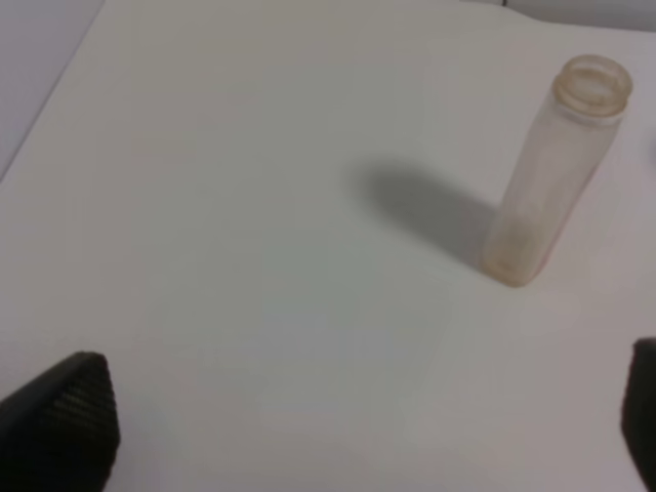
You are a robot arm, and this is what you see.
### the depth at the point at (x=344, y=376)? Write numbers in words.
thirty-three centimetres

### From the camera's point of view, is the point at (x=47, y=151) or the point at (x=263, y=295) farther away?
the point at (x=47, y=151)

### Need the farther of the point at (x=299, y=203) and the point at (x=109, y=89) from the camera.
the point at (x=109, y=89)

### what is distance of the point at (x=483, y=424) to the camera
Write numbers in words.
thirty-one centimetres

